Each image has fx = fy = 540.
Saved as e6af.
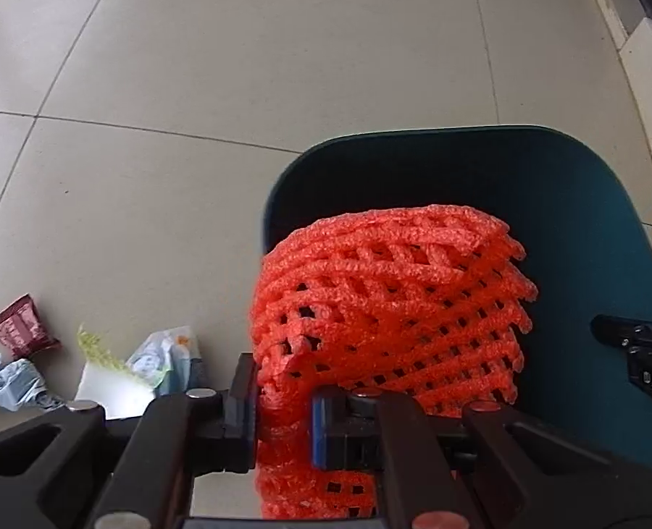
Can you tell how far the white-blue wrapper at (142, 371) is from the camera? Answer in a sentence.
That's 45.5 cm.
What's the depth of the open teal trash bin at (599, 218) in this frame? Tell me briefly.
Looks like 31.4 cm.
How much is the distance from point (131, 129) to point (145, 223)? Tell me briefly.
~12.4 cm
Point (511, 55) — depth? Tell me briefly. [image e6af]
Close to 72.2 cm.
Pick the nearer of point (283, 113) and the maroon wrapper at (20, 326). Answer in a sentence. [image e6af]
The maroon wrapper at (20, 326) sits closer.
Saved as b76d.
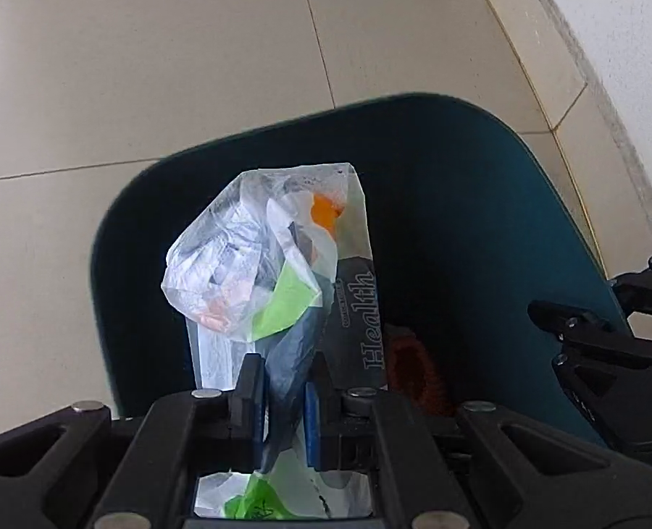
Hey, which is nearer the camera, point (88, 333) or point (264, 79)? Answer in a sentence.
Point (88, 333) is nearer the lens.
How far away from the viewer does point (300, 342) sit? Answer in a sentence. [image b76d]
It's roughly 12.5 cm from the lens.
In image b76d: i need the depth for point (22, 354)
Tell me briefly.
45.6 cm or so.
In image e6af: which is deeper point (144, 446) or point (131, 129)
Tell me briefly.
Point (131, 129), by depth.
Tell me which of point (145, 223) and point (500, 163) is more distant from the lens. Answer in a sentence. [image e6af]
Point (145, 223) is the more distant one.
